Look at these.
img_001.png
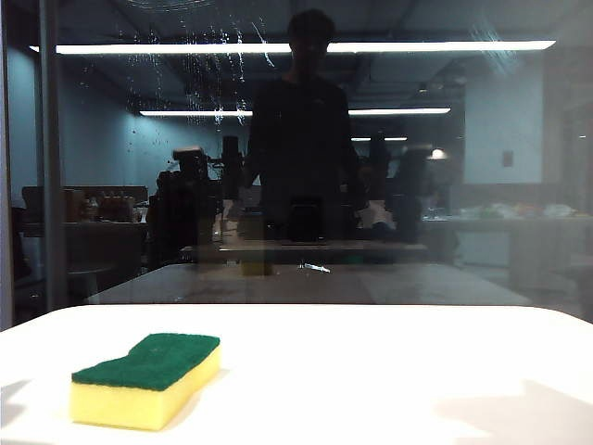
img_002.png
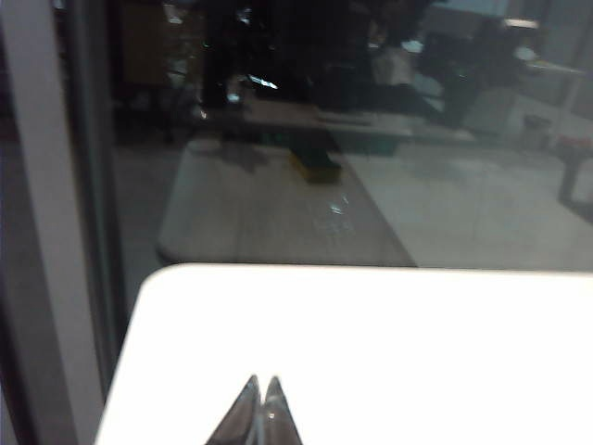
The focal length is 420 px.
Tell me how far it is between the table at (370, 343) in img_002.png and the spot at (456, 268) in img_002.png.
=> About 20.3 centimetres, straight-line.
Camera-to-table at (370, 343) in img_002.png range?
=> 40.0 centimetres or so.
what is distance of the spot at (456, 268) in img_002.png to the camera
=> 54.4 centimetres or so.
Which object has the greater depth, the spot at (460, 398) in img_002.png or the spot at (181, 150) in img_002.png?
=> The spot at (181, 150) in img_002.png sits farther back.
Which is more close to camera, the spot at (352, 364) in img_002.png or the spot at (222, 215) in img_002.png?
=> The nearer one is the spot at (352, 364) in img_002.png.
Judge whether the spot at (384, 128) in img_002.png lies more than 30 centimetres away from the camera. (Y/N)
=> Y
